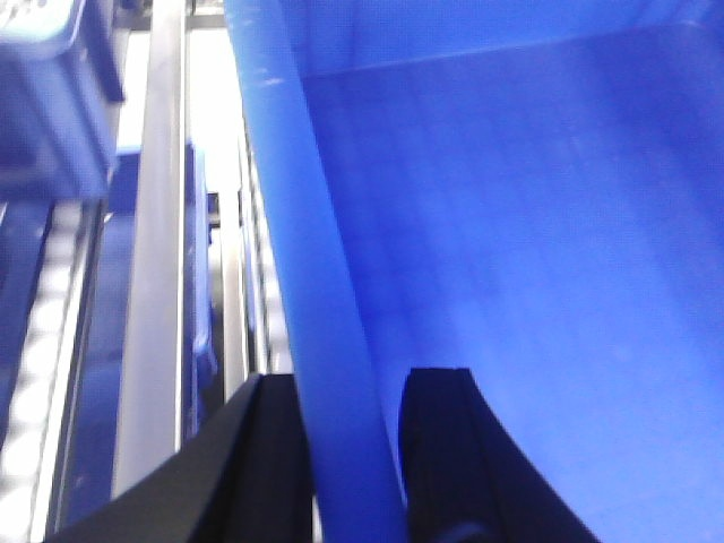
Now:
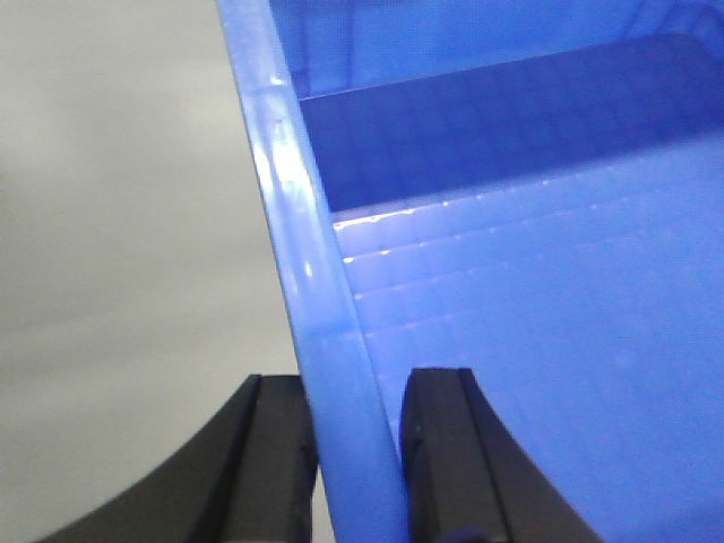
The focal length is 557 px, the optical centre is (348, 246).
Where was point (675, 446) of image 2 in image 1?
[710, 408]
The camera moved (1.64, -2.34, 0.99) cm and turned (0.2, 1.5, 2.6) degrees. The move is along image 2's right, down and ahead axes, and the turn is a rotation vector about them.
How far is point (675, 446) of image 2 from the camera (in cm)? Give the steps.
Same point in image 1: (710, 408)
Lens distortion: small
Corrected for the turn = (710, 408) rotated by (-0.2, -1.5, -2.6) degrees = (697, 391)
Shift in y = 391 - 446 = -55 px
Pixels from centre = 391 - 246 = 145 px
Depth = (focal length × move down - pixels from centre × move ahead) / shift = (557 × (-2.34) - 145 × 0.99) / (-55) = (-1303.38 - 143.55) / (-55) = -1446.93 / (-55) = 26.3 cm
